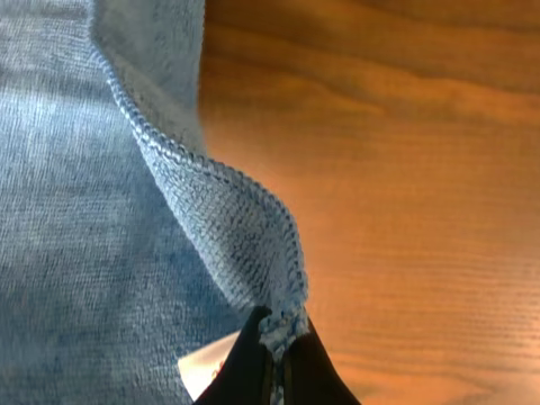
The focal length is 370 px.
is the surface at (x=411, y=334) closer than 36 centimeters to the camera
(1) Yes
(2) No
(1) Yes
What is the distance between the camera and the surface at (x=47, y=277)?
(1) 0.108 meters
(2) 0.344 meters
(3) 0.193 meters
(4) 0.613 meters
(3) 0.193 meters
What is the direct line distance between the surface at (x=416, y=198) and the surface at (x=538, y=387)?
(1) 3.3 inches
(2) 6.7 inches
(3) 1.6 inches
(2) 6.7 inches
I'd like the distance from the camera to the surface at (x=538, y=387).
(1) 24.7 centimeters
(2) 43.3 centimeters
(1) 24.7 centimeters
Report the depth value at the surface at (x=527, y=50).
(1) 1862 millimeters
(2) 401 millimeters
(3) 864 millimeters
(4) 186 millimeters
(4) 186 millimeters
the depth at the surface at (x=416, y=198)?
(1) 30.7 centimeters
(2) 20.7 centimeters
(2) 20.7 centimeters
